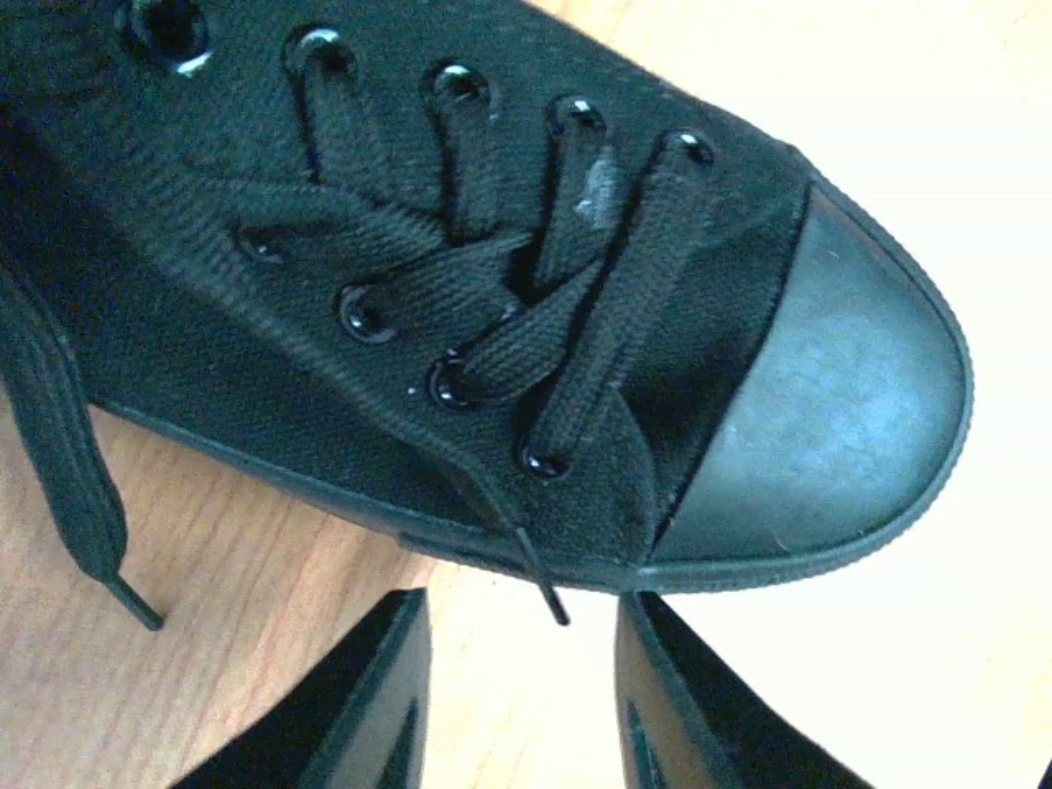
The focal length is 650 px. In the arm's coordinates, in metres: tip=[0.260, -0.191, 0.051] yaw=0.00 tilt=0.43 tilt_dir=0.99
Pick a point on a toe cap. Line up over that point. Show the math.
Toe cap: pixel (824, 410)
Going straight down, the gripper lands at: (508, 601)
Error right in the picture ≈ 0.046 m
Error up in the picture ≈ 0.032 m
Picture right, in the arm's axes = (cos(yaw), sin(yaw)) = (cos(0.00), sin(0.00)) = (1.000, 0.000)
Picture up, in the arm's axes = (-sin(yaw), cos(yaw)) = (0.000, 1.000)
Move = error right × picture right + error up × picture up = 0.046 × (1.000, 0.000) + 0.032 × (0.000, 1.000) = (0.046, 0.032) m
New position = tip + move = (0.260, -0.191) + (0.046, 0.032) = (0.306, -0.159) m
Distance to move = √(0.046² + 0.032²) = 0.056 m
Lined up before moving (within 0.02 m)? 0.056 ≥ 0.02, so no
